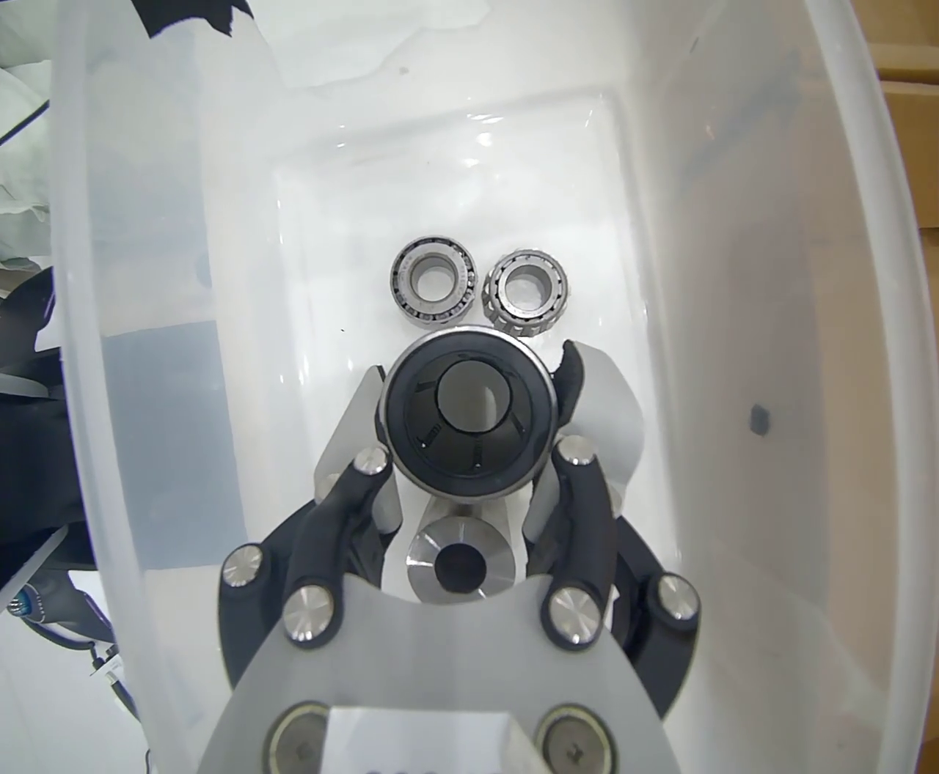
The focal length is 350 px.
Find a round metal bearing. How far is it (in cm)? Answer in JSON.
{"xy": [428, 256], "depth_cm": 15.2}
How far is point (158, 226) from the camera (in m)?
0.177
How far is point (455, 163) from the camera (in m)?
0.164
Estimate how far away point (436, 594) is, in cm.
11.8
